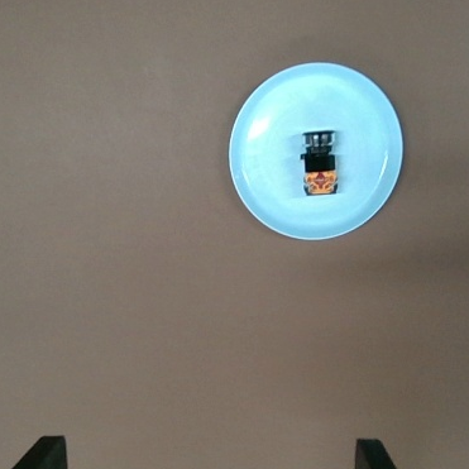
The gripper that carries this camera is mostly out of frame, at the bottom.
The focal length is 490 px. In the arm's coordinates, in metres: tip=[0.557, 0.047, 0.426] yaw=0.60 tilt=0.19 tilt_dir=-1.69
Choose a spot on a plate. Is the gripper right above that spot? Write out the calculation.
Plate: at (264, 161)
Spot straight below the gripper: (279, 249)
Offset right in the picture ~ -0.015 m
Offset up in the picture ~ 0.101 m
Picture right, in the arm's axes = (cos(yaw), sin(yaw)) = (cos(0.60), sin(0.60)) = (0.825, 0.565)
Picture up, in the arm's axes = (-sin(yaw), cos(yaw)) = (-0.565, 0.825)
Move = offset right * picture right + offset up * picture up = -0.015 * (0.825, 0.565) + 0.101 * (-0.565, 0.825) = (-0.069, 0.075) m
Goal = tip + move = (0.557, 0.047) + (-0.069, 0.075) = (0.488, 0.122) m
Length of the move = sqrt((-0.069)**2 + 0.075**2) = 0.102 m
Lined up (within 0.02 m)? 0.102 >= 0.02, so no
